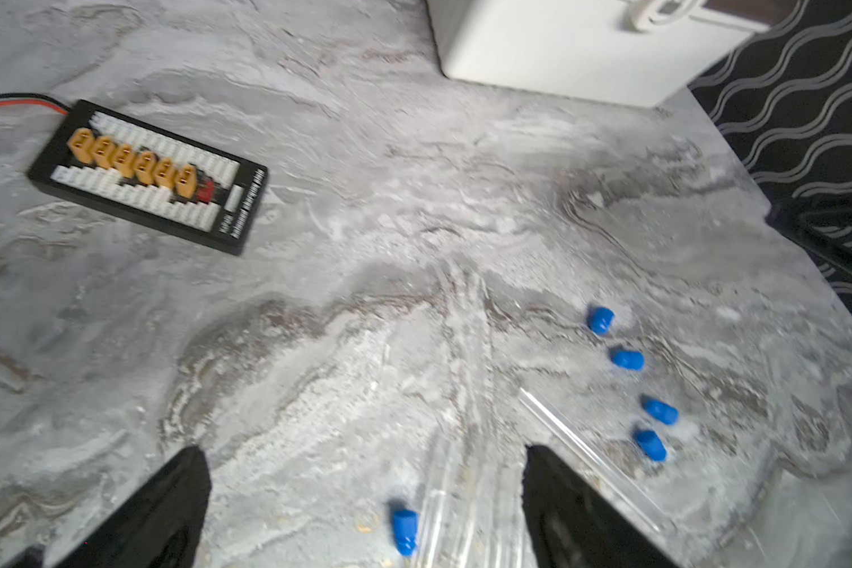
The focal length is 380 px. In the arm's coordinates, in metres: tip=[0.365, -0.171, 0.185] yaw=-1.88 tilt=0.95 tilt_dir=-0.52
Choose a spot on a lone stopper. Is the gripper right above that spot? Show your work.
Lone stopper: at (403, 524)
Going straight down, the gripper lands at: (294, 461)
Gap right in the image ≈ 0.071 m
Gap up in the image ≈ -0.034 m
Image right, in the arm's axes = (cos(yaw), sin(yaw)) = (cos(-1.88), sin(-1.88)) = (-0.304, -0.953)
Image up, in the arm's axes = (-sin(yaw), cos(yaw)) = (0.953, -0.304)
Move = gap right * image right + gap up * image up = 0.071 * (-0.304, -0.953) + (-0.034) * (0.953, -0.304) = (-0.054, -0.057) m
Goal = tip + move = (0.365, -0.171) + (-0.054, -0.057) = (0.311, -0.228) m
Length of the move = sqrt((-0.054)^2 + (-0.057)^2) = 0.079 m
Lined up (within 0.02 m)? 0.079 >= 0.02, so no
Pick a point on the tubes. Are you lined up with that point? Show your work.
Tubes: at (468, 524)
Going straight down, the gripper lands at: (294, 461)
Gap right in the image ≈ 0.122 m
Gap up in the image ≈ -0.038 m
Image right, in the arm's axes = (cos(yaw), sin(yaw)) = (cos(-1.88), sin(-1.88)) = (-0.304, -0.953)
Image up, in the arm's axes = (-sin(yaw), cos(yaw)) = (0.953, -0.304)
Move = gap right * image right + gap up * image up = 0.122 * (-0.304, -0.953) + (-0.038) * (0.953, -0.304) = (-0.073, -0.105) m
Goal = tip + move = (0.365, -0.171) + (-0.073, -0.105) = (0.292, -0.276) m
Length of the move = sqrt((-0.073)^2 + (-0.105)^2) = 0.128 m
Lined up (within 0.02 m)? 0.128 >= 0.02, so no
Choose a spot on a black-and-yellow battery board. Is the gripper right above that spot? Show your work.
Black-and-yellow battery board: at (148, 176)
Going straight down, the gripper lands at: (294, 461)
Gap right in the image ≈ -0.117 m
Gap up in the image ≈ 0.167 m
Image right, in the arm's axes = (cos(yaw), sin(yaw)) = (cos(-1.88), sin(-1.88)) = (-0.304, -0.953)
Image up, in the arm's axes = (-sin(yaw), cos(yaw)) = (0.953, -0.304)
Move = gap right * image right + gap up * image up = -0.117 * (-0.304, -0.953) + 0.167 * (0.953, -0.304) = (0.195, 0.061) m
Goal = tip + move = (0.365, -0.171) + (0.195, 0.061) = (0.560, -0.110) m
Length of the move = sqrt(0.195^2 + 0.061^2) = 0.204 m
Lined up (within 0.02 m)? 0.204 >= 0.02, so no
